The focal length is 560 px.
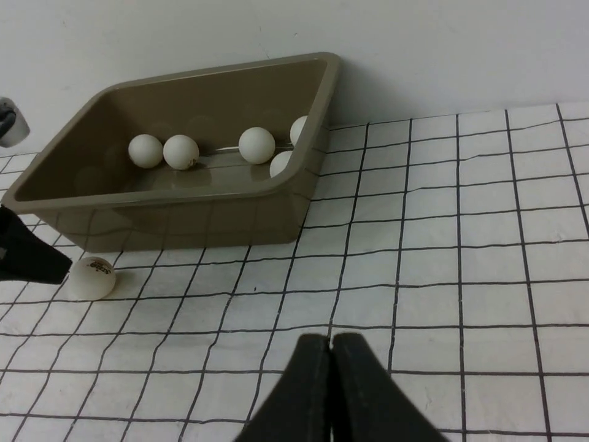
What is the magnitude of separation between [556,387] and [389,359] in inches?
4.19

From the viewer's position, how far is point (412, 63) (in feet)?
1.864

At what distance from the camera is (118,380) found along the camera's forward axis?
0.447m

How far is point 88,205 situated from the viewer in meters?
0.488

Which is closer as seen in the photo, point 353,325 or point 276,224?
point 353,325

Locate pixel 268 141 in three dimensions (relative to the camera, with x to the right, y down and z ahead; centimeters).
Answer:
(-2.8, -8.6, 60.7)

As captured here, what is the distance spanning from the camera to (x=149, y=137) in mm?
667

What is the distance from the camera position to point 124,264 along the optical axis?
0.560 m

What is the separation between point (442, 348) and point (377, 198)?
0.183 meters

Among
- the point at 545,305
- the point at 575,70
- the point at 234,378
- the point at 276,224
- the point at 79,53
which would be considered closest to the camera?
the point at 545,305

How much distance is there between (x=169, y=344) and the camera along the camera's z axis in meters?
0.460

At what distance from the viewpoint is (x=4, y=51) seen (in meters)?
0.695

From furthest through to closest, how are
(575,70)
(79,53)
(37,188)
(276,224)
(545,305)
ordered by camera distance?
(79,53)
(37,188)
(575,70)
(276,224)
(545,305)

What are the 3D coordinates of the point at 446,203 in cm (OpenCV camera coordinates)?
(13.6, -1.6, 49.3)

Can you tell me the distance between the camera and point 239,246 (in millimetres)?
529

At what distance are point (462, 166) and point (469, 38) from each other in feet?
0.410

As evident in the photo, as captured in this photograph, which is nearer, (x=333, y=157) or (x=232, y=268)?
(x=232, y=268)

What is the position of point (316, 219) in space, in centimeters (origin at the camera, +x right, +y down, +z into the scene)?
(2.1, -0.1, 52.8)

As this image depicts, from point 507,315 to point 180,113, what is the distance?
433mm

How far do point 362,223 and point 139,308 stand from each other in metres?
0.215

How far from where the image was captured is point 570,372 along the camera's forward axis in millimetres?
342

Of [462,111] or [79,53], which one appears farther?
[79,53]

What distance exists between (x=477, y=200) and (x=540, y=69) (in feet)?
0.528
